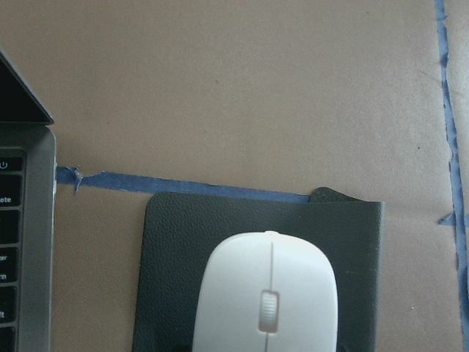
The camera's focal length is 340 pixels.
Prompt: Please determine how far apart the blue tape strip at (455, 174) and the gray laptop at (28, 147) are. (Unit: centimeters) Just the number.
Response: 29.4

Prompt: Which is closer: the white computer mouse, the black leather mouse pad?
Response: white computer mouse

